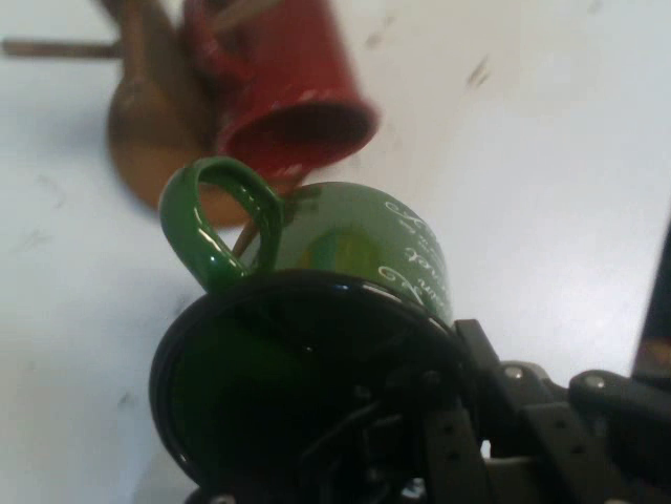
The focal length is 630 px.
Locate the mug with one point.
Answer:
(314, 345)

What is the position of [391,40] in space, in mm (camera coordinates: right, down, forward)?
(41, -156, 472)

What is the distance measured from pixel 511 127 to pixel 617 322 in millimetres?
155

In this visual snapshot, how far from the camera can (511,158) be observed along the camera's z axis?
458 mm

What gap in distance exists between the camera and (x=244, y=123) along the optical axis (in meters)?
0.339

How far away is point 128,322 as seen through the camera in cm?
44.5

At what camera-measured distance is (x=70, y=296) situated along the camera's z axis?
448mm

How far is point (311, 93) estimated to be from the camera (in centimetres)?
32.9

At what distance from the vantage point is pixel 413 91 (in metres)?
0.466

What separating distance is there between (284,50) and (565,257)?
245mm

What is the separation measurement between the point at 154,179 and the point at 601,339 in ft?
1.075

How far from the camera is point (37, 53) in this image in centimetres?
30.3

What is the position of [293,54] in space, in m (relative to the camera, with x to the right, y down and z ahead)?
(-0.023, -0.104, 0.336)

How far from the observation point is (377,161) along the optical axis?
0.459 m

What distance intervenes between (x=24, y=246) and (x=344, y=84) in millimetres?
265
